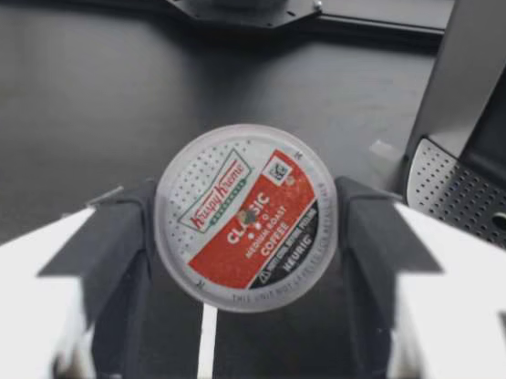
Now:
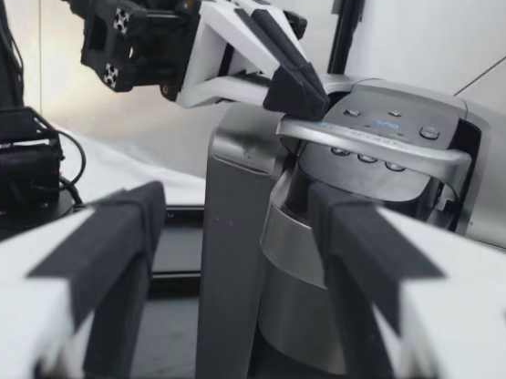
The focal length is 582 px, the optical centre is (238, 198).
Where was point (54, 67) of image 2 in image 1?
out of view
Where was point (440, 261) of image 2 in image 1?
on the gripper
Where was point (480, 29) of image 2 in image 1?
out of view
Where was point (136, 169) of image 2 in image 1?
out of view
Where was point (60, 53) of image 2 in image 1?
out of view
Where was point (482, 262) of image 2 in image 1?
on the gripper
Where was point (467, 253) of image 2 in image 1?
on the gripper
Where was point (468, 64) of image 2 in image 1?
out of view
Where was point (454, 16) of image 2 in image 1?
out of view
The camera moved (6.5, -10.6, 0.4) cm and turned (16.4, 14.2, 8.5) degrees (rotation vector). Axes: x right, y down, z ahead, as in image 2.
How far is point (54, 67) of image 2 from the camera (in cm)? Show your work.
Match in image 1: out of view, so can't triangulate
Depth ≈ 101.9 cm
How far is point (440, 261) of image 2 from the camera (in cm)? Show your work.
Match in image 1: it moves with the camera, so can't triangulate
Depth ≈ 7.6 cm
